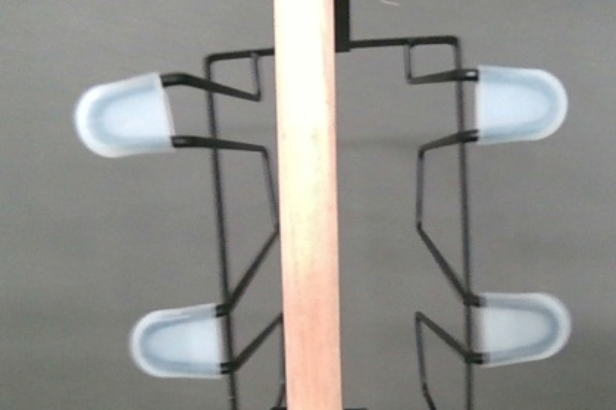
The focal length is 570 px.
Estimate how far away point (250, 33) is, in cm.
45.6
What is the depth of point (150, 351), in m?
0.172
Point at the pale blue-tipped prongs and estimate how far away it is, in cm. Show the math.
Pixel: (124, 115)
Edge pixels: (116, 82), (128, 156)
Size in pixels = √((128 − 116)² + (156 − 82)²) = 75 px
Physical size ≈ 2.0 cm
Distance = focal length × physical size / size in pixels = 570 × 2.0 / 75 = 15.2 cm
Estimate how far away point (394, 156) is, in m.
0.474
